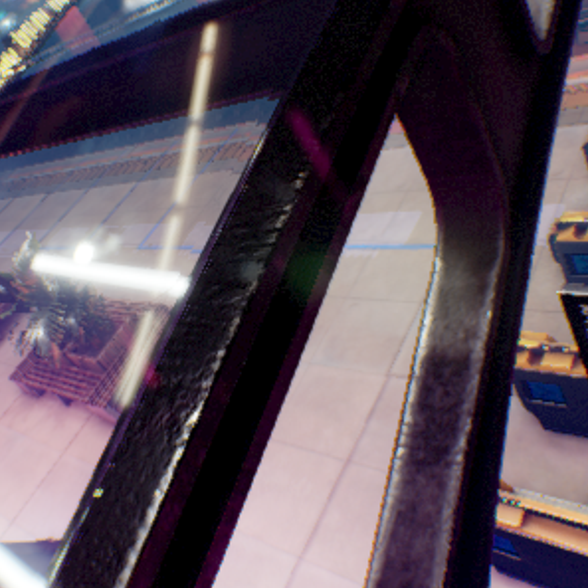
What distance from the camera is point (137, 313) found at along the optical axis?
44.4 feet

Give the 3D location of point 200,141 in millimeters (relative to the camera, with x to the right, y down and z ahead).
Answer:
(-3198, -5127, 20693)

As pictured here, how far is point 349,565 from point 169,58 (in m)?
6.91

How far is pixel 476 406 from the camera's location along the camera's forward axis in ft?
8.12

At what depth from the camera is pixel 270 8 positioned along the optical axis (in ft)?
9.02

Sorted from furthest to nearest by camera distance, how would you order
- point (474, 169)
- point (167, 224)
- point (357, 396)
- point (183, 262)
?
point (167, 224), point (183, 262), point (357, 396), point (474, 169)

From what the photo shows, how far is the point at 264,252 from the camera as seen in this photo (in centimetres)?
157

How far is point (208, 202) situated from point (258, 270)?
15946 mm

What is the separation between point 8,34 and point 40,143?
4804 millimetres

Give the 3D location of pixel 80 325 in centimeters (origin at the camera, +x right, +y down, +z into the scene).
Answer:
(-425, 60, 1205)

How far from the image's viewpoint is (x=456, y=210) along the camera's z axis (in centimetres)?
270

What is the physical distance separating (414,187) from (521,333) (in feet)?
19.7

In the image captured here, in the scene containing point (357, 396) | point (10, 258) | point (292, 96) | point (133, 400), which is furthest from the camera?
point (10, 258)

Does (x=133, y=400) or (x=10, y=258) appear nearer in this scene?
(x=133, y=400)

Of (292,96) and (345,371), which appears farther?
(345,371)

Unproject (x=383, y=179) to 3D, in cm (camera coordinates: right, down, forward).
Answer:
(184, -253, 1402)

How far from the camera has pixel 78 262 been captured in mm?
18408

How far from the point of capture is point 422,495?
2.46 meters

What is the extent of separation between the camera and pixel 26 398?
565 inches

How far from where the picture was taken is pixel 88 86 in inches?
148

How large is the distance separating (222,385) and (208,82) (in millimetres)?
2277

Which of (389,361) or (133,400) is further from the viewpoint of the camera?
(389,361)

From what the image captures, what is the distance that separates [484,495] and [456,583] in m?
0.34
